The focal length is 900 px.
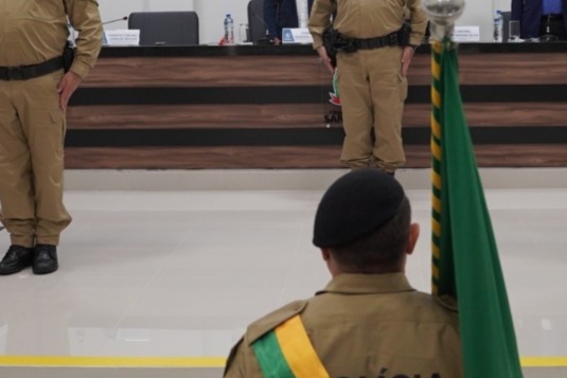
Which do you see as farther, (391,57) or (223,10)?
(223,10)

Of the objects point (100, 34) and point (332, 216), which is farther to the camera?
point (100, 34)

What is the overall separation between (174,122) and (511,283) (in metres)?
2.88

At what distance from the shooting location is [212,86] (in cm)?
581

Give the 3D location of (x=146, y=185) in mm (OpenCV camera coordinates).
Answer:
(-880, -29, 5931)

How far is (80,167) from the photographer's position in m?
6.03

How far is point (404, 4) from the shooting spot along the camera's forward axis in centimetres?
495

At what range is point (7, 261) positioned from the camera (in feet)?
13.2

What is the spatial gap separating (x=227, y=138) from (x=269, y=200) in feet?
1.98

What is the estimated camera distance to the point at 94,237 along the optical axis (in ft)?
15.3

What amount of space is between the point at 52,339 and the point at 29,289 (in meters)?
0.74

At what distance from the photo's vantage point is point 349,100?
5060 mm

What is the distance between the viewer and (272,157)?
5.84 m

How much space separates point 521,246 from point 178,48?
8.77 feet

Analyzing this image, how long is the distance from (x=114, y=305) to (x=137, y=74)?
2.68m

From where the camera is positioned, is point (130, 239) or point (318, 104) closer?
point (130, 239)

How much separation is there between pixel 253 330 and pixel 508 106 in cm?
460

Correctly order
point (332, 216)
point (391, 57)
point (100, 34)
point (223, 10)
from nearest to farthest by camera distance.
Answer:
point (332, 216)
point (100, 34)
point (391, 57)
point (223, 10)

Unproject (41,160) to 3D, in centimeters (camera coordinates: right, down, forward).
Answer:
(-104, -13, 398)

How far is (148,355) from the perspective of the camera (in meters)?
2.84

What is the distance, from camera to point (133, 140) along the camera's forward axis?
5.95m

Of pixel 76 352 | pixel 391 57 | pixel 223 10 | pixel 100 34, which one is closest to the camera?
pixel 76 352

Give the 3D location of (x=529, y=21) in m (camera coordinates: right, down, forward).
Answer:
(1.80, -1.22, 6.44)
